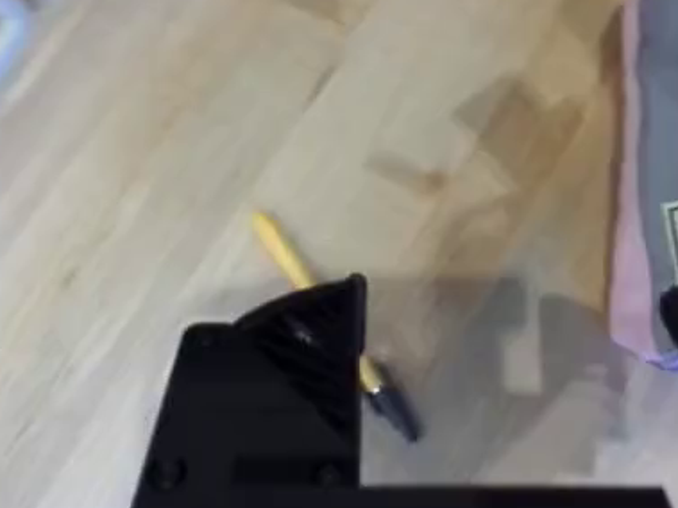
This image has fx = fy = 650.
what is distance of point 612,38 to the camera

Point 612,38 sits about 0.373 metres away.

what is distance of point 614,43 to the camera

Roughly 0.372 metres.

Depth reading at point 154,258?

The depth is 0.357 metres.

